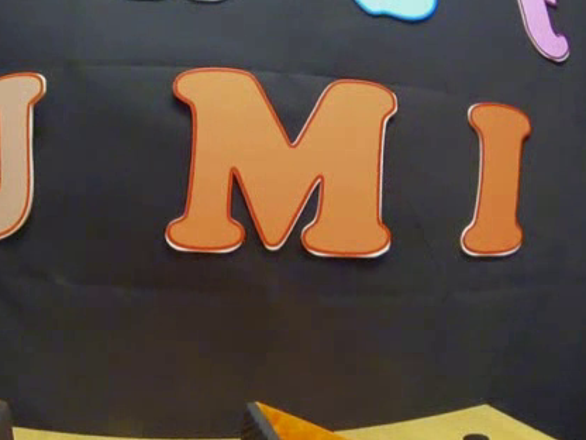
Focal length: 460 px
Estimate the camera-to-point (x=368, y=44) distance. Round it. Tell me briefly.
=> Looks like 0.78 m.
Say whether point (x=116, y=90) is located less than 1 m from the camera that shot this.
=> Yes.
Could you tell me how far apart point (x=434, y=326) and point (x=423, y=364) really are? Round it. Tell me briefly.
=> Roughly 0.08 m.
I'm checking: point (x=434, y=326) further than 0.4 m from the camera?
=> Yes.
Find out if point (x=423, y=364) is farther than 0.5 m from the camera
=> Yes.
